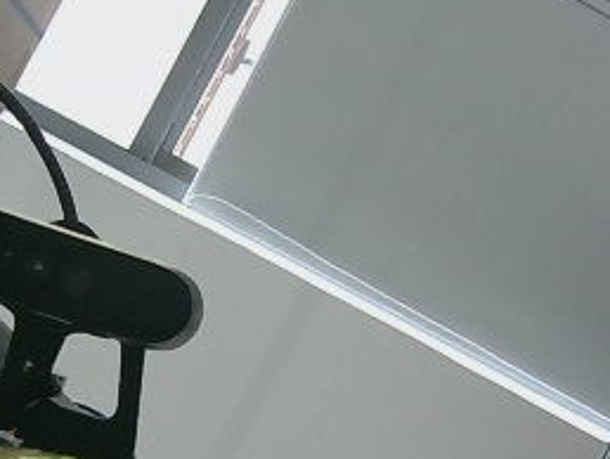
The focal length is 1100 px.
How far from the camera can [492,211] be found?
246.6 cm

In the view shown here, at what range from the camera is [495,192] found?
8.092 feet

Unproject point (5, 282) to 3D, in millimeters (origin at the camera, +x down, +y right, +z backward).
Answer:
(15, -82, -297)

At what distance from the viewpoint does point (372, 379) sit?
7.844 ft

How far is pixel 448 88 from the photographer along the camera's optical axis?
2.462m

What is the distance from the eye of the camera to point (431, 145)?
246.1cm

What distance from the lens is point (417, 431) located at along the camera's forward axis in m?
2.393

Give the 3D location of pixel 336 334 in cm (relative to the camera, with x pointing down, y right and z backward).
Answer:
(22.9, 6.9, -238.9)

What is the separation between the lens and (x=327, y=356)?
2.388 metres

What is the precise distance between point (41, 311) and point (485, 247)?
7.281 ft

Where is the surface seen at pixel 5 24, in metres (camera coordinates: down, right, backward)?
(-0.226, -0.330, -1.204)

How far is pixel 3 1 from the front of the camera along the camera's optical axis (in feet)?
3.773

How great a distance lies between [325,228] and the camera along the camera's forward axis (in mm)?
2454
